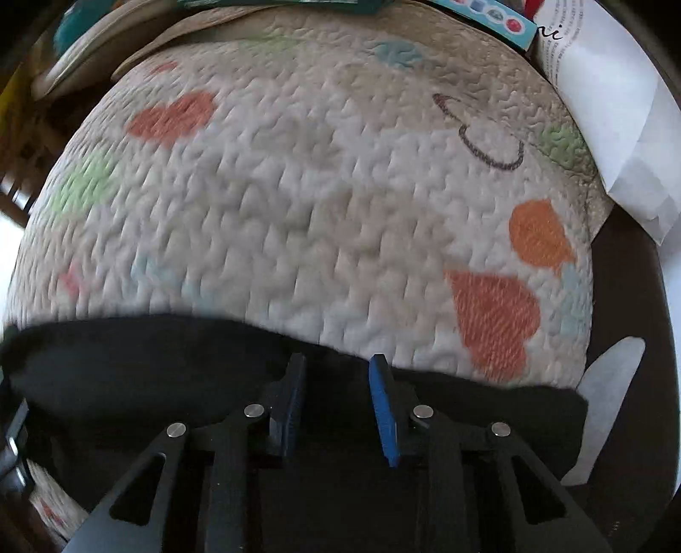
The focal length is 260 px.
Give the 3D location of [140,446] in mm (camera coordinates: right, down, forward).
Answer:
(-118, 92, 103)

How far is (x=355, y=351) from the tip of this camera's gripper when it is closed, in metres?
0.029

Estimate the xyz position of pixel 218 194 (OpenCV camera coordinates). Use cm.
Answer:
(-8.1, -6.7, 15.7)

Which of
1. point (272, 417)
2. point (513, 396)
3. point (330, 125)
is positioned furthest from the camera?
point (330, 125)

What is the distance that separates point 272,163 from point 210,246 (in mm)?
71

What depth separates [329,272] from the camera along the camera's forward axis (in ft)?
0.530

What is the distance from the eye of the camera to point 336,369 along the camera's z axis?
0.147 m

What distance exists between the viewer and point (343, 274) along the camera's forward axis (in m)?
0.162

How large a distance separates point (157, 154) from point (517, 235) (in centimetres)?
30.7

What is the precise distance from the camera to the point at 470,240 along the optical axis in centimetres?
17.4

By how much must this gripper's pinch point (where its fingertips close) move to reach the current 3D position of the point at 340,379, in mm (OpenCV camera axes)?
(1, 13, 14)

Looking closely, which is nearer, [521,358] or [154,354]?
[154,354]

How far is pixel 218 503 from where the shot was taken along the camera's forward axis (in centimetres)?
4.1

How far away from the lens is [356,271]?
0.163m

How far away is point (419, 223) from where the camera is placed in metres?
0.171

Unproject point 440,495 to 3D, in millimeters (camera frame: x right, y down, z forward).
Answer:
(25, 48, 45)

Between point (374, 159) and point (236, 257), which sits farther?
point (374, 159)

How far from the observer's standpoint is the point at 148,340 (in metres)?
0.131

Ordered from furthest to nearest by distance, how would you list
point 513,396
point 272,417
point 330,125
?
point 330,125 > point 513,396 > point 272,417

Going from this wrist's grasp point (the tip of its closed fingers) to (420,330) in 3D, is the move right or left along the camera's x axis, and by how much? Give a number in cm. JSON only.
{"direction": "right", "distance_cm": 5.3}

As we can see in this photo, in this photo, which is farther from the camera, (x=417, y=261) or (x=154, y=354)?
(x=417, y=261)

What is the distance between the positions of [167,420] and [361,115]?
0.261 meters

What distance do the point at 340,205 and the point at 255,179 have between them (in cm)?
6.2

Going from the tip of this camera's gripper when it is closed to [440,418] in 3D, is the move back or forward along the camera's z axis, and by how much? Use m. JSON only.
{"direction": "back", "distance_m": 0.057}

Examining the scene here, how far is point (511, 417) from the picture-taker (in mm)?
137

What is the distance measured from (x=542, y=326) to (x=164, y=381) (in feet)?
0.918

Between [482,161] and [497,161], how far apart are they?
0.024 meters
